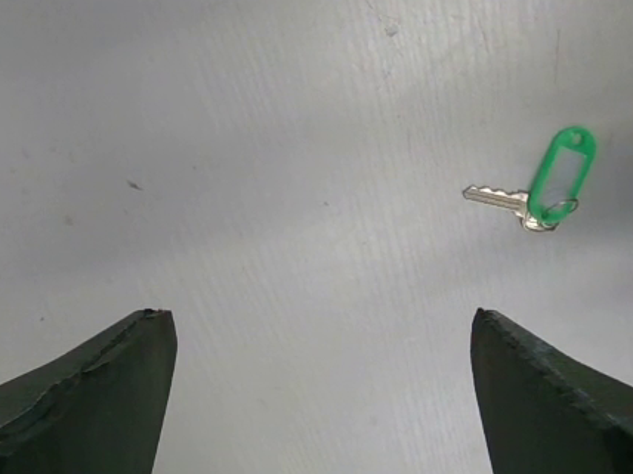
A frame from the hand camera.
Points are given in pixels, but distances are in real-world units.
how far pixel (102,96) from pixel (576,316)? 266 millimetres
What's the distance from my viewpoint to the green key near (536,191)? 317 millimetres
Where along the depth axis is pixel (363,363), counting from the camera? 348 millimetres
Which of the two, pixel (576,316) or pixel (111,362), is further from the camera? pixel (576,316)
